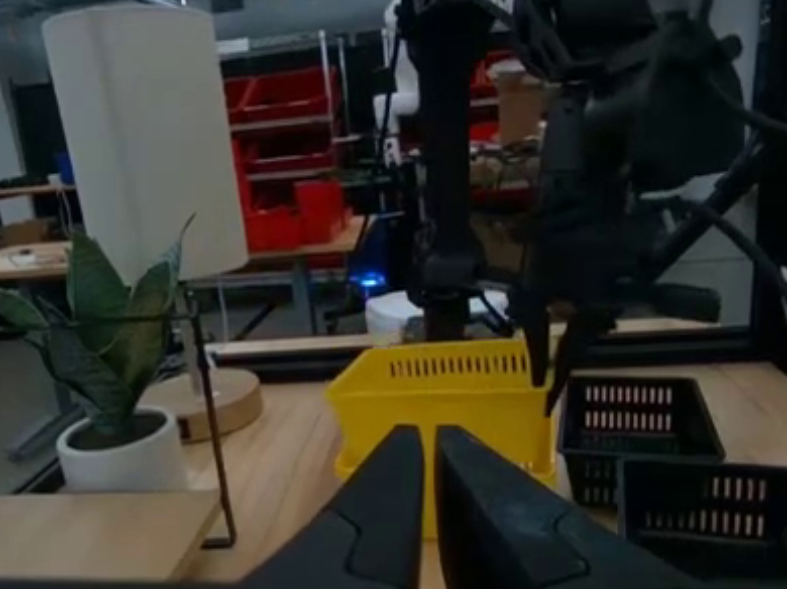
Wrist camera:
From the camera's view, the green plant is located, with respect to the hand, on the left.
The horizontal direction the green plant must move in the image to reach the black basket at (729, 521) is right.
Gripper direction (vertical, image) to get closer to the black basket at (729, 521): down.
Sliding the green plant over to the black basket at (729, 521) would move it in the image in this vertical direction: down.
